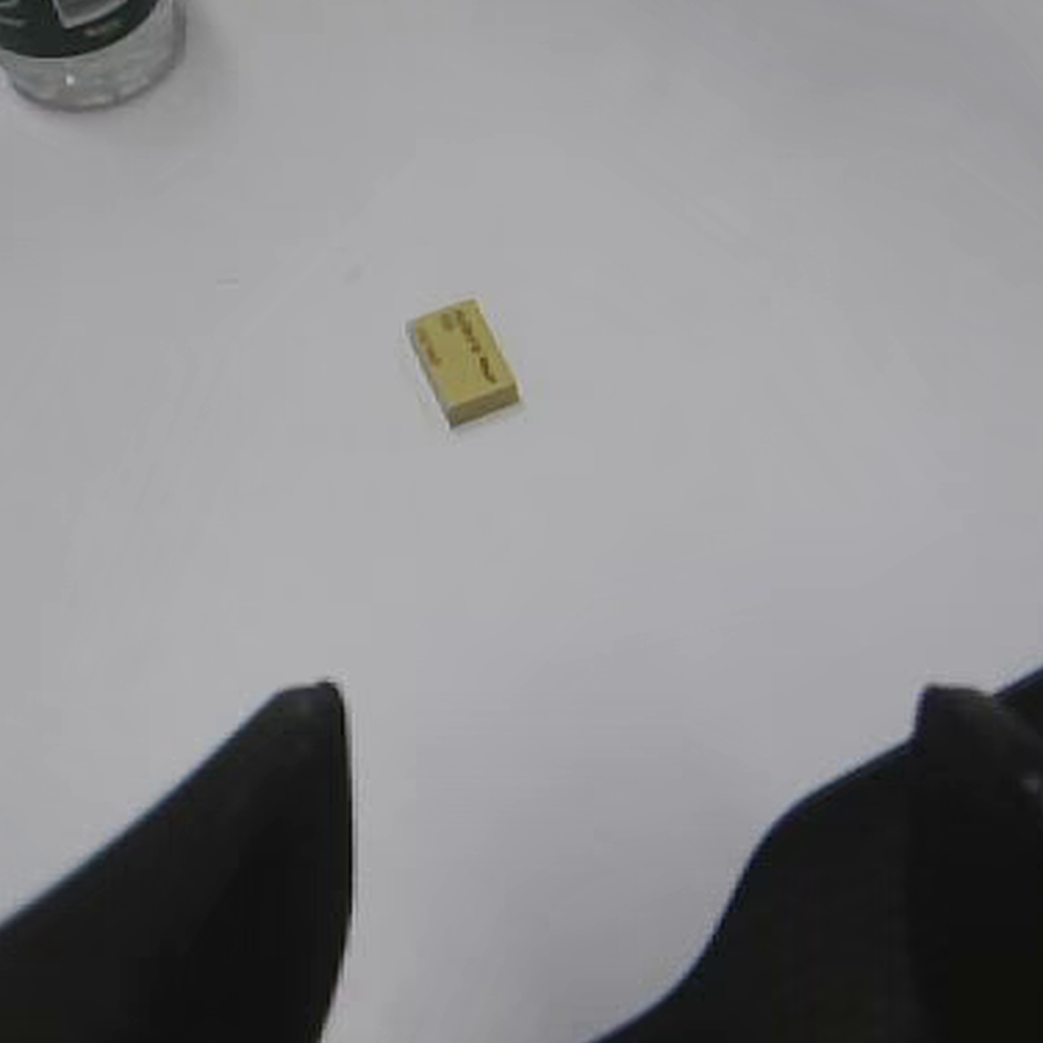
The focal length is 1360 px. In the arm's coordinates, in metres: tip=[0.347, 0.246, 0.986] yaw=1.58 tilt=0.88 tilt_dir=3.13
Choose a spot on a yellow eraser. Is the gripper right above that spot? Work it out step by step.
Yellow eraser: at (456, 342)
Spot straight below the gripper: (577, 1032)
Offset right in the picture ~ -0.037 m
Offset up in the picture ~ 0.175 m
Picture right, in the arm's axes = (cos(yaw), sin(yaw)) = (cos(1.58), sin(1.58)) = (-0.009, 1.000)
Picture up, in the arm's axes = (-sin(yaw), cos(yaw)) = (-1.000, -0.009)
Move = offset right * picture right + offset up * picture up = -0.037 * (-0.009, 1.000) + 0.175 * (-1.000, -0.009) = (-0.175, -0.039) m
New position = tip + move = (0.347, 0.246) + (-0.175, -0.039) = (0.172, 0.207) m
Length of the move = sqrt((-0.175)**2 + (-0.039)**2) = 0.179 m
Lined up (within 0.02 m)? 0.179 >= 0.02, so no
